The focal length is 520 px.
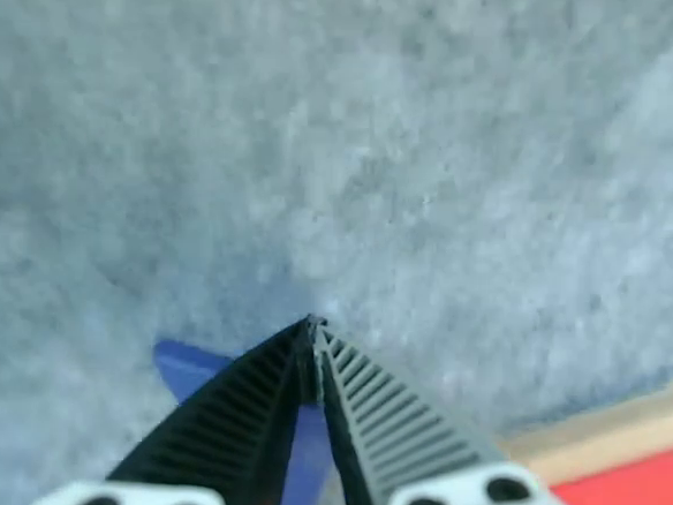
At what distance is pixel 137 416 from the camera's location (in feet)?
0.413

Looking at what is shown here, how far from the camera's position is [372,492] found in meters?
0.077

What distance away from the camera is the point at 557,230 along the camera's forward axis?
105 millimetres

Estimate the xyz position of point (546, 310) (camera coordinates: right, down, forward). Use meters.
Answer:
(0.045, 0.013, 0.112)

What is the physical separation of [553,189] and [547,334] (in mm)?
33

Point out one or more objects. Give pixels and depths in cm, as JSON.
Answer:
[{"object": "square wooden tray", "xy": [604, 428], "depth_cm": 11.5}, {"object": "grey carpeted worktop", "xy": [460, 153], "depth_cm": 10.1}]

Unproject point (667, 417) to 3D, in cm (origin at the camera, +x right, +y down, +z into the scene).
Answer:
(7.1, 3.5, 11.0)

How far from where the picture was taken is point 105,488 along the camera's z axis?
0.246 ft

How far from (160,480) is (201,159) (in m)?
0.058

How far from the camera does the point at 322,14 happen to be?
9.4cm

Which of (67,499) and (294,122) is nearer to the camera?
(67,499)

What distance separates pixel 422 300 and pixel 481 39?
5.2cm

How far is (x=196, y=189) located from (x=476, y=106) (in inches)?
2.24

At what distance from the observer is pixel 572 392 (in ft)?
0.389

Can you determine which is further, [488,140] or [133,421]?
[133,421]

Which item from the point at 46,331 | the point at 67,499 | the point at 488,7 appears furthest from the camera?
the point at 46,331

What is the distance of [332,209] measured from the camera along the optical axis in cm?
10.6

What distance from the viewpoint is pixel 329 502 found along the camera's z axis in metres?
0.132
